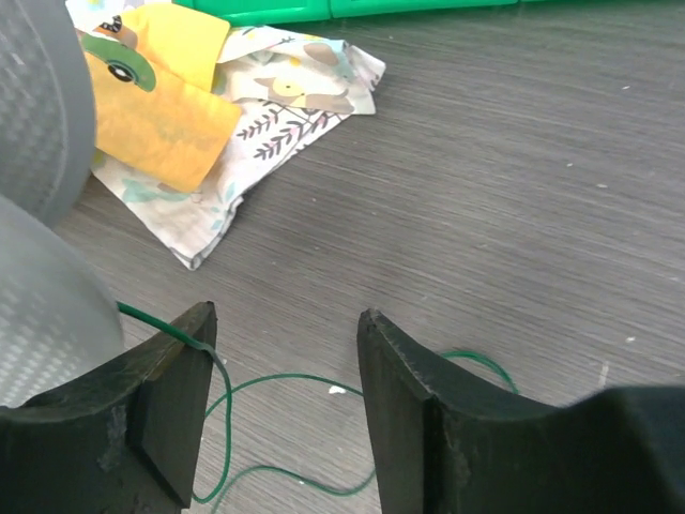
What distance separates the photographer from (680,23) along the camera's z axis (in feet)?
0.998

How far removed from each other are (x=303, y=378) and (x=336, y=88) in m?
0.206

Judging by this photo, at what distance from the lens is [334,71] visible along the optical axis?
31.5 centimetres

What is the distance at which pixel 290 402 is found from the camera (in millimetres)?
308

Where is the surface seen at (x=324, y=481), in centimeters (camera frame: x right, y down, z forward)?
(-1.2, 14.3, 29.3)

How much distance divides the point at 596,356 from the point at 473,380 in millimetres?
223

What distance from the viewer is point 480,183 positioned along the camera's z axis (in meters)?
0.310

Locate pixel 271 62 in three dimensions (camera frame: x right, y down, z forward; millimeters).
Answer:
(-53, -144, 339)

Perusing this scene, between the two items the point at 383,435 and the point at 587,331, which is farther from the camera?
the point at 587,331

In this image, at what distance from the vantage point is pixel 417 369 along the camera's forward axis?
3.71 inches

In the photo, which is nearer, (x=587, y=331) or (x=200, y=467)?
(x=587, y=331)

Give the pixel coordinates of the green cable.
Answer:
[293, 376]

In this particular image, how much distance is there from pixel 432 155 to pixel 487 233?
6.4 cm

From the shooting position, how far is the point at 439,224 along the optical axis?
0.311 metres

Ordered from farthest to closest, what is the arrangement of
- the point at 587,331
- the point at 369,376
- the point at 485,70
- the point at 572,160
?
the point at 485,70, the point at 572,160, the point at 587,331, the point at 369,376

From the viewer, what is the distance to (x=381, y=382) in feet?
0.366

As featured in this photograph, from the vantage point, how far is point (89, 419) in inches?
2.25

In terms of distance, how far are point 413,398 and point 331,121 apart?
0.286 m
